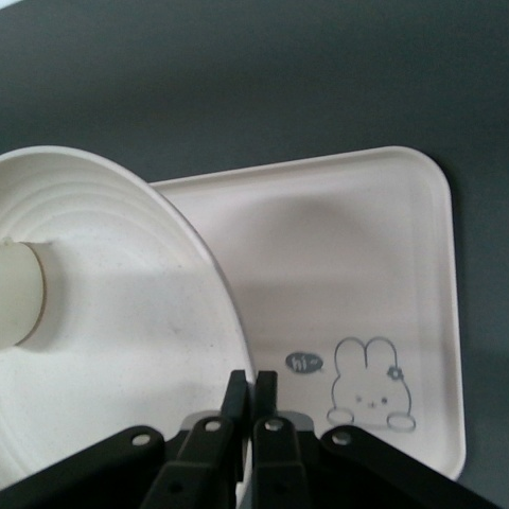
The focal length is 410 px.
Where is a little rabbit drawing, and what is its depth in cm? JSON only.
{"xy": [369, 393], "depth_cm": 27.1}
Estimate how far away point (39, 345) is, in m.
0.20
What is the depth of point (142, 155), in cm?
32.5
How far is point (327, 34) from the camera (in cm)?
26.6
